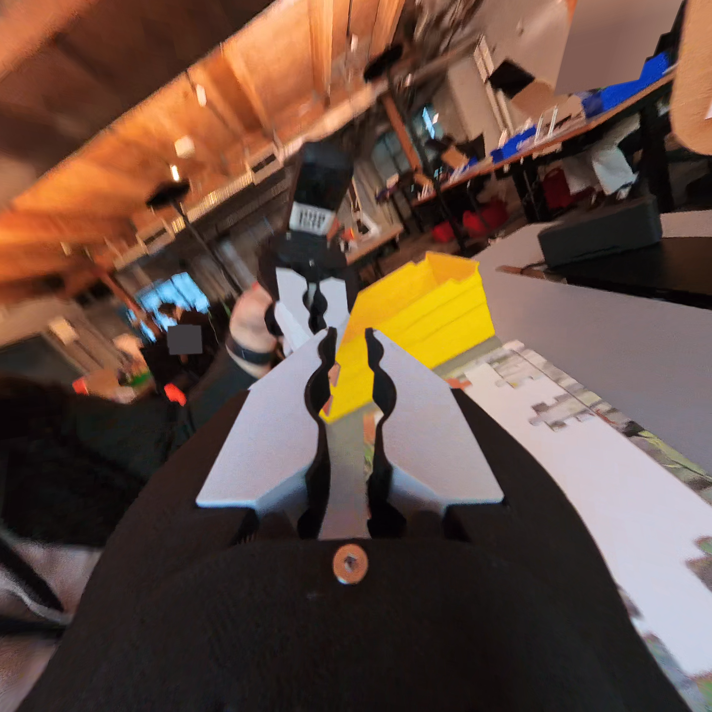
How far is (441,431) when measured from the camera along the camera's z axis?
0.080 m

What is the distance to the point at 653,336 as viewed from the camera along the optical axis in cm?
26.4

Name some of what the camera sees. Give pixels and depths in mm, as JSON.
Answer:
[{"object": "yellow bin", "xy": [416, 308], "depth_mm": 367}]

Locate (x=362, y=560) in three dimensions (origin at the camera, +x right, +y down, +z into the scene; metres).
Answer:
(0.001, 0.035, 0.051)

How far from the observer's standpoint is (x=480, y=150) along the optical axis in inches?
159.05

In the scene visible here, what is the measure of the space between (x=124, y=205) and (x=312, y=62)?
387.6 centimetres

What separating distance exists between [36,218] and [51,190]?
0.683 meters

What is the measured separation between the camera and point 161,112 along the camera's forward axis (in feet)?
12.504

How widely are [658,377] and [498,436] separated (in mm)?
247

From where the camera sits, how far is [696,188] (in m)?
1.692

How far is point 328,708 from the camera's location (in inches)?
1.45

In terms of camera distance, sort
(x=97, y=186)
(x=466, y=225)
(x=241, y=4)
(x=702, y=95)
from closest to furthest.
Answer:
(x=702, y=95), (x=241, y=4), (x=466, y=225), (x=97, y=186)

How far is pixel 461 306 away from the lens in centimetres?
37.3

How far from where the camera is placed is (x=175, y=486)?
0.067 metres

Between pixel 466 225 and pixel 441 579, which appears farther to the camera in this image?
pixel 466 225

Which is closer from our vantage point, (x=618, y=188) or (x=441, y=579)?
(x=441, y=579)

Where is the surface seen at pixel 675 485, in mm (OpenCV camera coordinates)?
(184, 75, 172)

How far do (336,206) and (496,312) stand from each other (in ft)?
0.979
